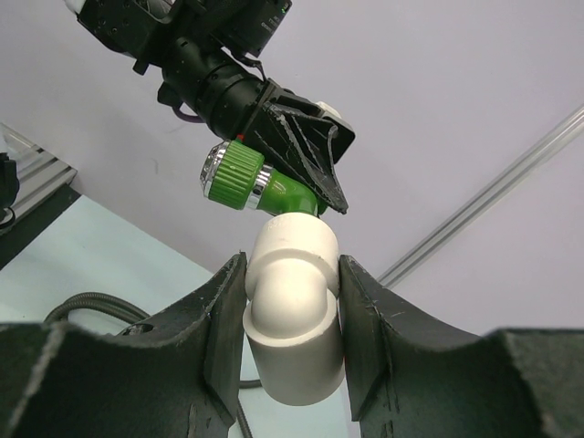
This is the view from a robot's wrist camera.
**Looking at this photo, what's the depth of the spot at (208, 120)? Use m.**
It's 0.290 m away.

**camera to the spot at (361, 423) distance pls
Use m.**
The depth is 0.093 m.

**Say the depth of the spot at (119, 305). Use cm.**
Its depth is about 56.4 cm.

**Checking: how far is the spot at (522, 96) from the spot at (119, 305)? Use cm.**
Approximately 84.6 cm.

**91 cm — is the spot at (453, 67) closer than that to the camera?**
yes

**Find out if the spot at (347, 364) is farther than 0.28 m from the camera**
no

